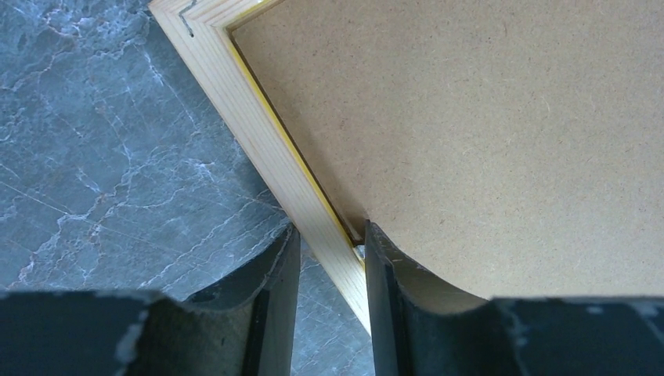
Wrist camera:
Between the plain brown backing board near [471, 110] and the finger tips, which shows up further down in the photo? In the photo, the finger tips appear further down.
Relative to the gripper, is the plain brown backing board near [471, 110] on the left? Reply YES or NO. NO.
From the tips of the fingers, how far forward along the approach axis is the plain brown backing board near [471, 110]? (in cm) Looks like 3.1 cm.
